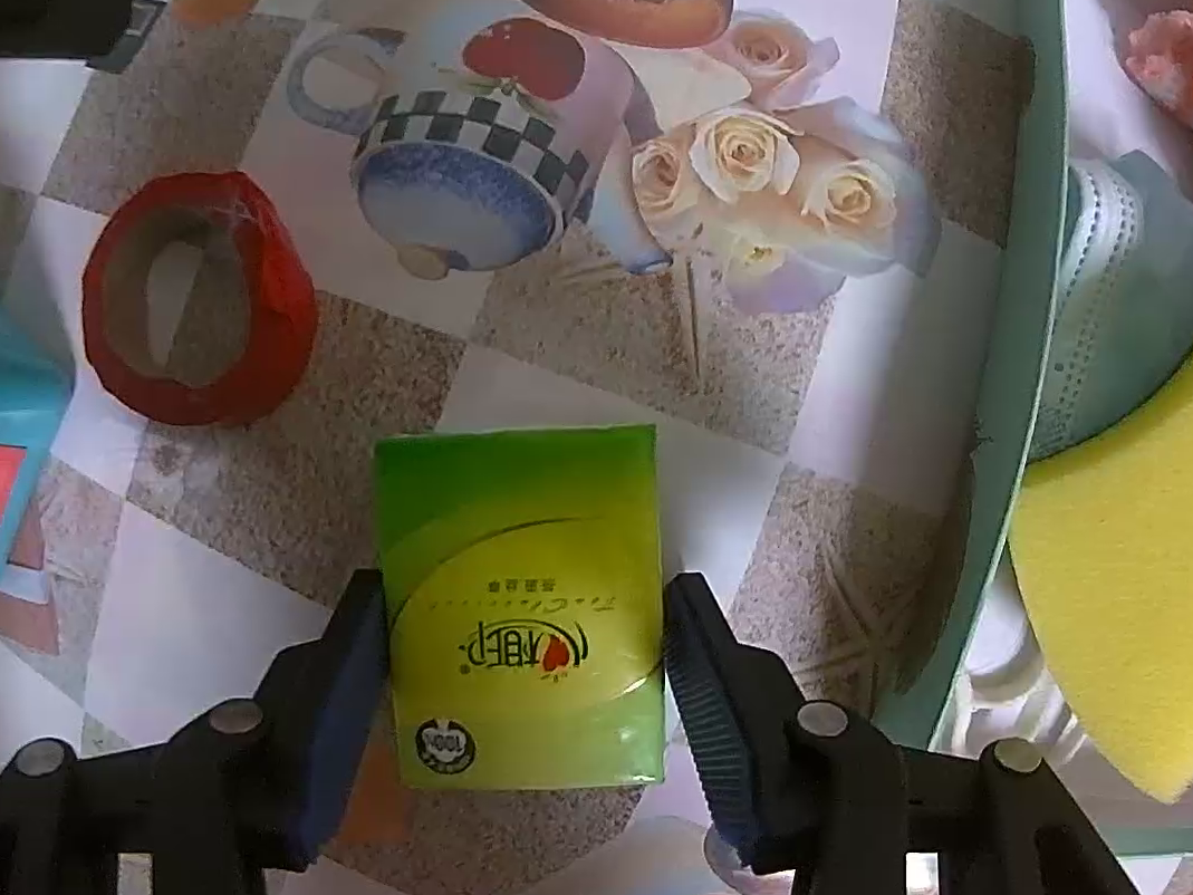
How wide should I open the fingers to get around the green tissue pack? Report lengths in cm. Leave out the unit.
4.4
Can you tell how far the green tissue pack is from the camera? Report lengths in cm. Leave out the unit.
10.7
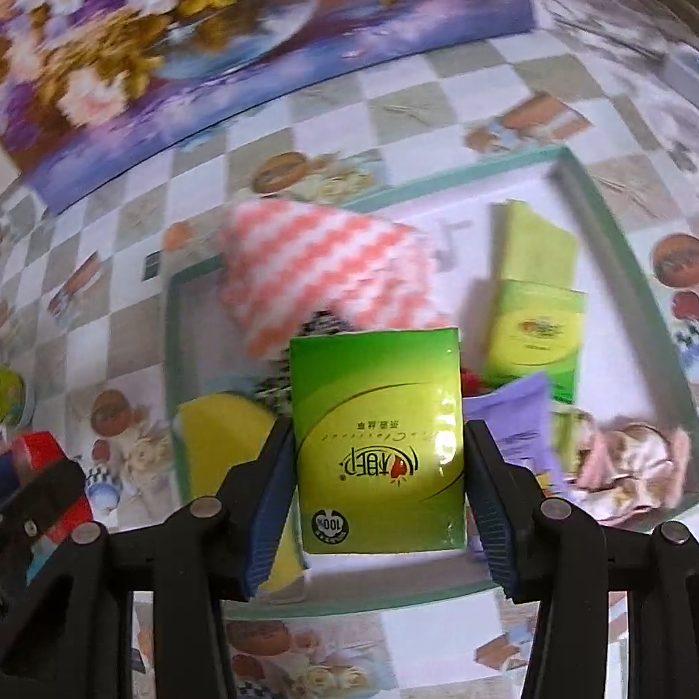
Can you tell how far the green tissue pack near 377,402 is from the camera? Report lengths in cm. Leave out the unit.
10.8
